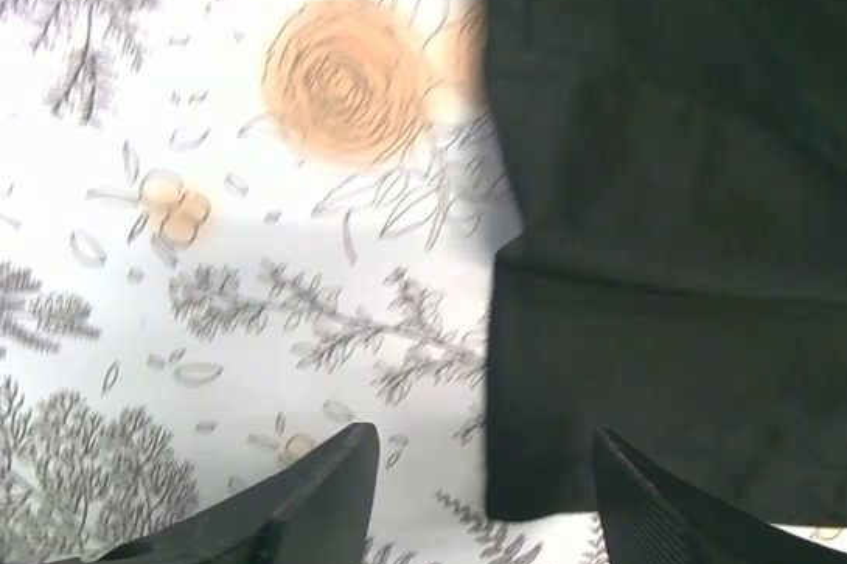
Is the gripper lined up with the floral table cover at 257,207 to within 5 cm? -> No
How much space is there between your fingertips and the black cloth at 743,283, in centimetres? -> 8.8
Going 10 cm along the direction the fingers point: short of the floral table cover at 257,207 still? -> No
